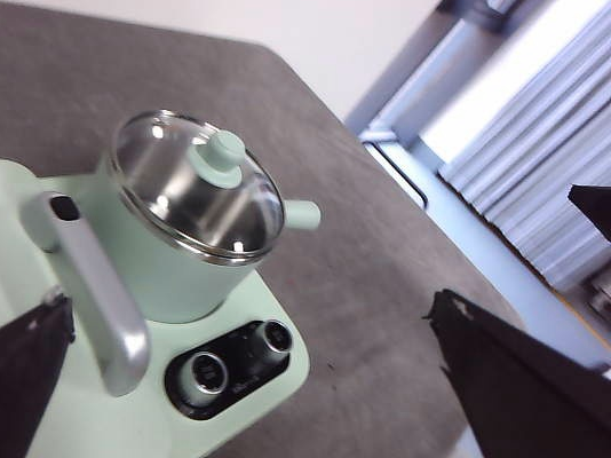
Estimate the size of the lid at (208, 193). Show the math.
Actual size: about 15.1 cm
Opposite edges: (126, 124), (271, 246)
Size in the image = sqrt((271 - 126)^2 + (246 - 124)^2) = 189 px
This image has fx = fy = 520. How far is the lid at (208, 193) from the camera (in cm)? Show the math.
Depth = focal length * actual size / size in the image = 520 * 15.1 / 189 = 41.5 cm
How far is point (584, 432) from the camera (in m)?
0.073
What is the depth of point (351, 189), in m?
0.892
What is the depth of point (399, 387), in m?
0.599
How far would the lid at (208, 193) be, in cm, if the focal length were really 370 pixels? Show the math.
Depth = focal length * actual size / size in the image = 370 * 15.1 / 189 = 29.6 cm
